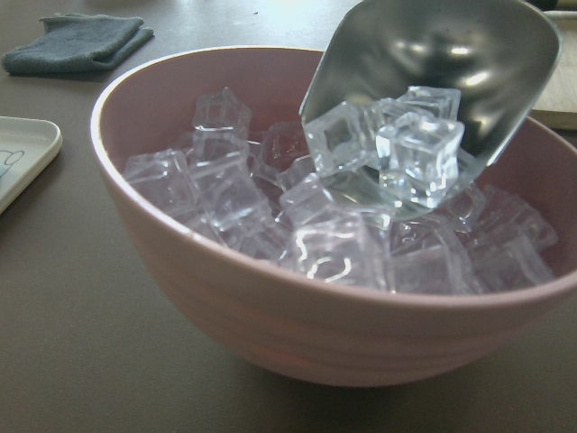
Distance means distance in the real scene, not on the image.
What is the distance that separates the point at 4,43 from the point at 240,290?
0.589m

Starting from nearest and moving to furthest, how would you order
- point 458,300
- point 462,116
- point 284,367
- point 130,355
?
1. point 458,300
2. point 284,367
3. point 462,116
4. point 130,355

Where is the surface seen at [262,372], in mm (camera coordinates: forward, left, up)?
(214, 13, -78)

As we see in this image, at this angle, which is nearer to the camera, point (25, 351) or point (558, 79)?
point (25, 351)

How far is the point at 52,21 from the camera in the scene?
53.0 centimetres

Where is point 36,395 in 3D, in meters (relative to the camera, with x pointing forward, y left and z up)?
(0.215, 0.130, -0.091)

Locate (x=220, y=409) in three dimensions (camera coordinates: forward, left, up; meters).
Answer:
(0.203, 0.033, -0.092)

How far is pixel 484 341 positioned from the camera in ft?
0.376

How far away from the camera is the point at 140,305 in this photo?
9.70 inches

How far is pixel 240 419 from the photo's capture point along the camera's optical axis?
19.9 cm

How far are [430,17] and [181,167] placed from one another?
0.468 feet

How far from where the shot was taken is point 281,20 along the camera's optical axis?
50.0 cm

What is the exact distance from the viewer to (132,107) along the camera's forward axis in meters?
0.179

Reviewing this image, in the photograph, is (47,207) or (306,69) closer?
(306,69)

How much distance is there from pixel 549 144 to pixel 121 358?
0.232m

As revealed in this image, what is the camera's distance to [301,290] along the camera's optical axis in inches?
3.78

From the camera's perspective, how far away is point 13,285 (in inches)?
10.38

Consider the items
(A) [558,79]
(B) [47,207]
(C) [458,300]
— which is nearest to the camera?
(C) [458,300]

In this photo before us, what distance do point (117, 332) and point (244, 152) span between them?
0.405 ft

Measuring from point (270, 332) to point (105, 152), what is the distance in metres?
0.080

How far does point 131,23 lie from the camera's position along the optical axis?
0.505 m

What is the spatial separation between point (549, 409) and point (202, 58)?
0.769ft

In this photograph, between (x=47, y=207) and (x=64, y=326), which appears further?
(x=47, y=207)
